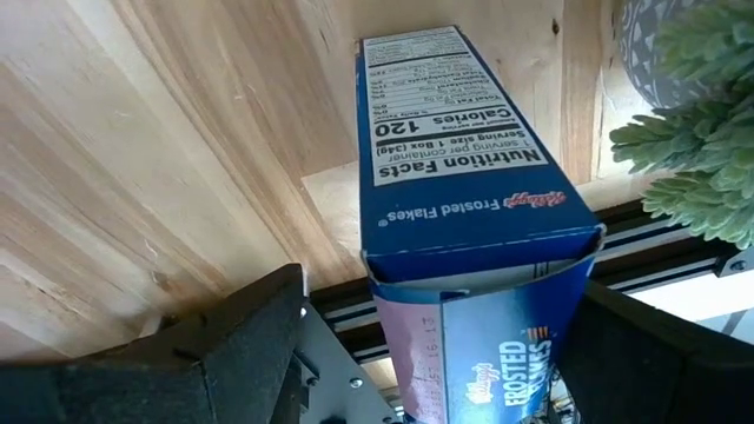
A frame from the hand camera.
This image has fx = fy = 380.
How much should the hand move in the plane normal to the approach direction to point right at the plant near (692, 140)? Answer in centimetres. Move 7.2 cm to the right and 3.8 cm up.
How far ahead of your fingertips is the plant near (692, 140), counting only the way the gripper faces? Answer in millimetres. Something like 7 mm.
